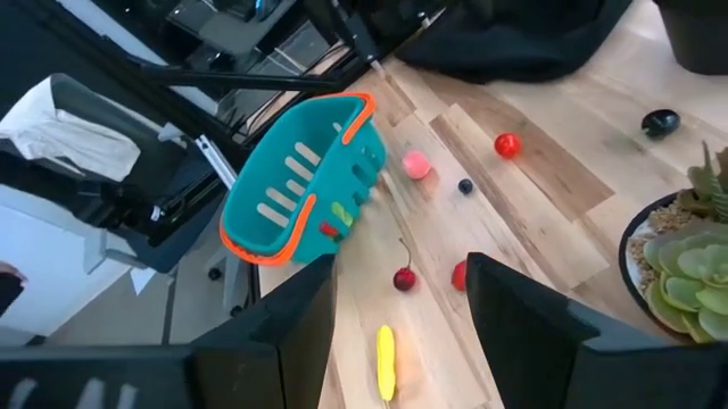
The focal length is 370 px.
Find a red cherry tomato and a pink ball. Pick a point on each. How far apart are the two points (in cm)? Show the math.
Red cherry tomato: pixel (506, 141), depth: about 38.0 cm
Pink ball: pixel (415, 164), depth: about 43.6 cm
Difference in the image plane: about 8.9 cm
Depth difference = 43.6 - 38.0 = 5.6 cm
Straight-line distance = sqrt(difference in the image plane^2 + depth difference^2) = sqrt(8.9^2 + 5.6^2) = 10.5 cm
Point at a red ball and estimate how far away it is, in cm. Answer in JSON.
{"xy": [405, 278], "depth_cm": 37.1}
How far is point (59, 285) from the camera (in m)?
2.878
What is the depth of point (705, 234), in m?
0.199
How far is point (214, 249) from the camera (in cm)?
234.9
